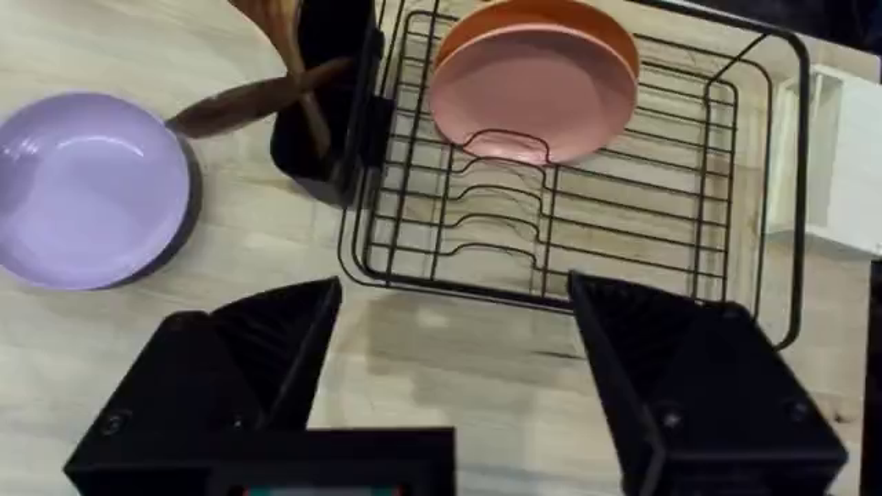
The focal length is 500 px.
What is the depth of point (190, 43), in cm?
48.8
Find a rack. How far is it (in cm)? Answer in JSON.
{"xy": [470, 226], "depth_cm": 50.2}
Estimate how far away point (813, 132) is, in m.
0.540
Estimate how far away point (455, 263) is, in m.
0.495
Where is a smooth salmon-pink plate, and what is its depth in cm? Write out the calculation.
Position in the image: (534, 87)
Edges: (429, 93), (636, 93)
Size in the image = 636 − 429 = 207 px
Real size ≈ 17.3 cm
Depth = focal length × real size / size in the image = 500 × 17.3 / 207 = 41.8 cm
